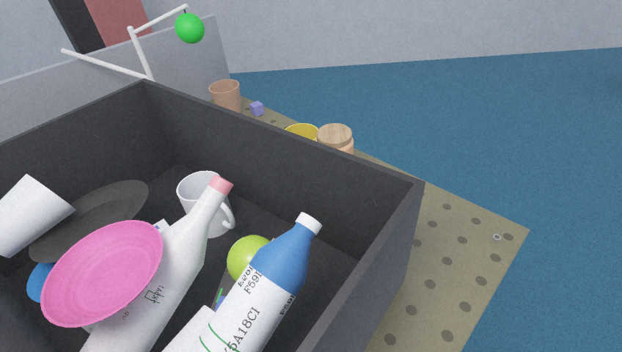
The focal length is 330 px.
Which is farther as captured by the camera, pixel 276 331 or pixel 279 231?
pixel 279 231

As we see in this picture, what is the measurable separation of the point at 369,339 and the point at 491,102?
2329 millimetres

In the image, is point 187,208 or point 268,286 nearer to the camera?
point 268,286

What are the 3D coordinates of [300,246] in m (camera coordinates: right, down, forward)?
(-0.012, 0.079, 0.368)

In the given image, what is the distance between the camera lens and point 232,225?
59.4 centimetres

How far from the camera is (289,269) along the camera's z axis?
13.74 inches

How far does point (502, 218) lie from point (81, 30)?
8.433 feet

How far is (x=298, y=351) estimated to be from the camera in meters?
0.261

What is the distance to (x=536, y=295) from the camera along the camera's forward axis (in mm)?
1264

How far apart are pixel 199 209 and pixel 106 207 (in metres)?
0.227

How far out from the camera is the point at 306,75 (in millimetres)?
2864

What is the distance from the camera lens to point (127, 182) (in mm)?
585

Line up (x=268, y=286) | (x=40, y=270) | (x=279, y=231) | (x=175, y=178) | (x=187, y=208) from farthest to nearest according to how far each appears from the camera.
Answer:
1. (x=175, y=178)
2. (x=279, y=231)
3. (x=187, y=208)
4. (x=40, y=270)
5. (x=268, y=286)

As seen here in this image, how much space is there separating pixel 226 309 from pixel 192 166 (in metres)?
0.498

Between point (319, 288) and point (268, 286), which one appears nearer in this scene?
point (268, 286)

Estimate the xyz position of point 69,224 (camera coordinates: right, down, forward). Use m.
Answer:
(-0.395, 0.079, 0.539)

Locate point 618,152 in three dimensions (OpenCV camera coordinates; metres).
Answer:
(1.716, -0.133, 1.839)

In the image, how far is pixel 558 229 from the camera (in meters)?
1.483

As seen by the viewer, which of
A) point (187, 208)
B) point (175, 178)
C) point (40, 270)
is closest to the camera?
point (40, 270)

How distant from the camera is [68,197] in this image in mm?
635

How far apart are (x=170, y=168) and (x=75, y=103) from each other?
273 mm

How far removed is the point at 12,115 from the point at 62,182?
25.2 centimetres

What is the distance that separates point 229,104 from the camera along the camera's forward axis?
2.996 ft
